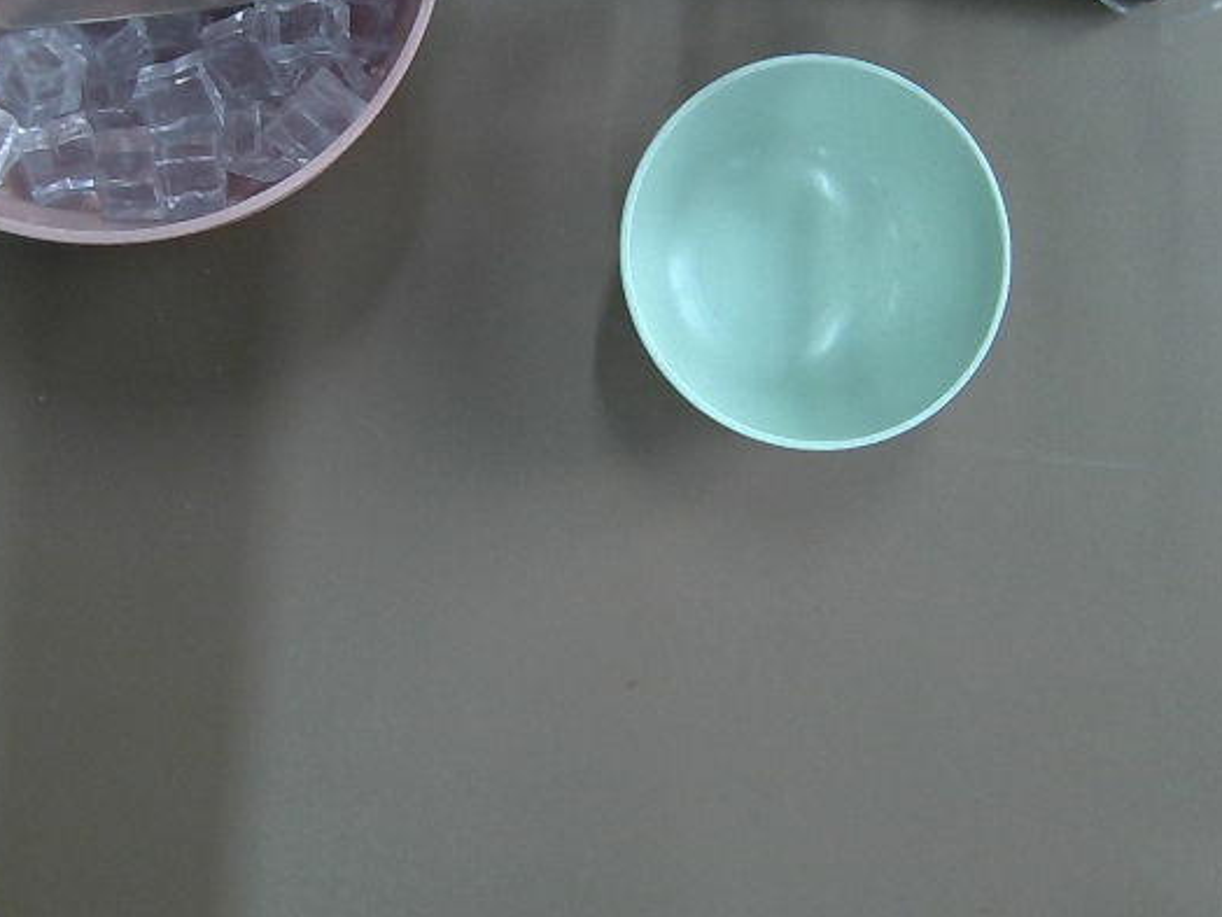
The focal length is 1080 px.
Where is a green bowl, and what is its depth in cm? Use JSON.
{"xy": [812, 236], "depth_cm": 41.2}
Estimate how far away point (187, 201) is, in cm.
35.2
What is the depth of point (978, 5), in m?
0.43
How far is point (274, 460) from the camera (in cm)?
40.1
